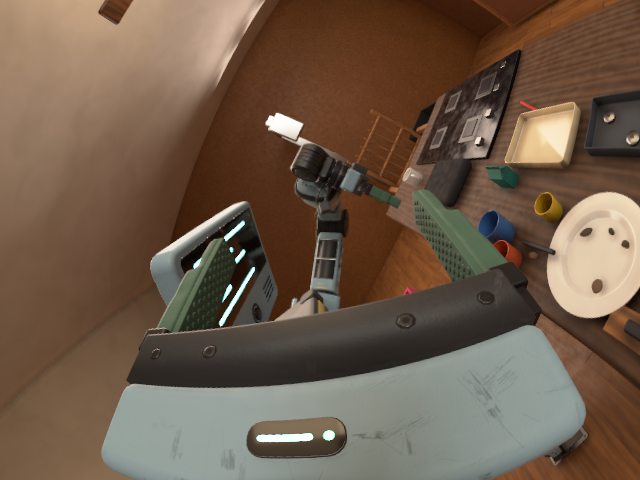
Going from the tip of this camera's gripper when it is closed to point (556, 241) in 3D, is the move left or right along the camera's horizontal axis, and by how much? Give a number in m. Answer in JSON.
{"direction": "right", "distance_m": 0.524}

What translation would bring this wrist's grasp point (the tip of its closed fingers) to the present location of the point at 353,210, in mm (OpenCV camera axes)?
(444, -384, 3376)

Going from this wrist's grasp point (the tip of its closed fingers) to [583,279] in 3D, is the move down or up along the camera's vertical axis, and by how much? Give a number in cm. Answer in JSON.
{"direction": "down", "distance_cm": 8.3}

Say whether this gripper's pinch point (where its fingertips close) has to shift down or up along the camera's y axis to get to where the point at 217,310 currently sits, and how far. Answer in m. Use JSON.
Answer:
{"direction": "down", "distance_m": 0.041}

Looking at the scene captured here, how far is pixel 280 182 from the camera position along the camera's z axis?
3.439 meters

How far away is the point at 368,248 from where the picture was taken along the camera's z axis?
11.965 feet

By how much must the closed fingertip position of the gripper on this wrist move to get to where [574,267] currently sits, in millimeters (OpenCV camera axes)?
(520, 62, 220)

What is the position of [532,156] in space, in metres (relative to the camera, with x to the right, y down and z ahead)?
(0.631, -0.248, 0.598)

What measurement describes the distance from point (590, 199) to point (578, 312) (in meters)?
0.241

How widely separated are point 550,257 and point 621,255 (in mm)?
180

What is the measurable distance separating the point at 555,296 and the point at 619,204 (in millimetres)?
234

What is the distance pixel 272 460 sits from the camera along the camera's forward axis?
3.6cm

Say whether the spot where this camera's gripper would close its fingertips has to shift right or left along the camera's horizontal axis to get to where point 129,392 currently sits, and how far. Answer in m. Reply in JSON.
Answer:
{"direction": "left", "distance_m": 0.052}

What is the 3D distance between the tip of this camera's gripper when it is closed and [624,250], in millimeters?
560

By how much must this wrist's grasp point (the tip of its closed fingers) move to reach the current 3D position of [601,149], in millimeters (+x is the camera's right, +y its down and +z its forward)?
(609, -189, 174)

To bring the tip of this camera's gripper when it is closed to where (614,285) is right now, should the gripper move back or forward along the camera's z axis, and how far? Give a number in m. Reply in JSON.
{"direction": "forward", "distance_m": 0.110}

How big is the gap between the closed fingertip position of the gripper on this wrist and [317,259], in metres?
0.666

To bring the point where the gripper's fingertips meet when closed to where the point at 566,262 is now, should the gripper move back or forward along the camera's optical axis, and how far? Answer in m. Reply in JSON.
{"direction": "forward", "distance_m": 0.244}

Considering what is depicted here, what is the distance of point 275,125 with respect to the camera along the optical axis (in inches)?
88.47

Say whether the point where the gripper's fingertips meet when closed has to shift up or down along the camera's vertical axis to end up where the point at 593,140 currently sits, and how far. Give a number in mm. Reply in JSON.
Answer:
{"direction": "up", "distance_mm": 230}
